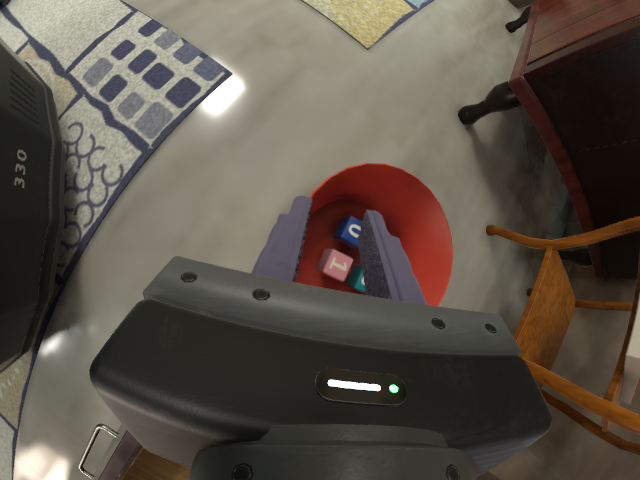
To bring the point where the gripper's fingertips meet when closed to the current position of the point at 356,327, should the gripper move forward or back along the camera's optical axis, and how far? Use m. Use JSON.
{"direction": "back", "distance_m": 0.120}

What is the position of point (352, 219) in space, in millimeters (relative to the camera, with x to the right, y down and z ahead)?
(51, -32, 425)

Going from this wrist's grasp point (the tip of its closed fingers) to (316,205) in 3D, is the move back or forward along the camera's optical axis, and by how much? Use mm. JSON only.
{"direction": "forward", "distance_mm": 225}

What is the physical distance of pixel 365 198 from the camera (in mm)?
461

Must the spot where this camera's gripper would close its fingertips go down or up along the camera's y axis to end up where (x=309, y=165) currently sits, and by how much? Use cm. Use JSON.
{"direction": "up", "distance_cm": 11.2}

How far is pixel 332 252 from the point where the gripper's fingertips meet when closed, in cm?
23.3

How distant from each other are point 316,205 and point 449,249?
22.0 cm

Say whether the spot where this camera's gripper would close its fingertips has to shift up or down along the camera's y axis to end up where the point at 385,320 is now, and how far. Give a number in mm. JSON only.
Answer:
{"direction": "down", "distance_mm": 35}

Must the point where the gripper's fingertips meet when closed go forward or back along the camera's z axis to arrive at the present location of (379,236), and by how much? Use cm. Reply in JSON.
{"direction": "back", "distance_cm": 4.0}

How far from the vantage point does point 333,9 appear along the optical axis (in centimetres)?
46.0

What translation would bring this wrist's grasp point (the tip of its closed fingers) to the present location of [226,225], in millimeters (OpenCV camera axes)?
(-156, -9, 223)

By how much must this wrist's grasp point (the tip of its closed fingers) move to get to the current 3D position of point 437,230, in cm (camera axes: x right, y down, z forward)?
(17.8, -0.1, 22.5)

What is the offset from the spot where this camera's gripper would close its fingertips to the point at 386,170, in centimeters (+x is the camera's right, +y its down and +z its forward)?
(8.3, -8.4, 18.3)

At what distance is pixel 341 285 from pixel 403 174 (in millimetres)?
211

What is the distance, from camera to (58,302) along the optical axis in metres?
0.309

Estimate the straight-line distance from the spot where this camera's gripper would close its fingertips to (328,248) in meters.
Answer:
0.271

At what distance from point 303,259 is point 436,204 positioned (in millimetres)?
228

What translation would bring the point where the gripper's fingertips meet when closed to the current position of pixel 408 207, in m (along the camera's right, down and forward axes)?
(0.135, -0.039, 0.246)

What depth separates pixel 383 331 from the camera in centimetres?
6.5

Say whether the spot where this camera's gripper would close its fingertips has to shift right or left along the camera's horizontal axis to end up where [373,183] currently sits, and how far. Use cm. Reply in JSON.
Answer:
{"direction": "right", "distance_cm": 7.2}
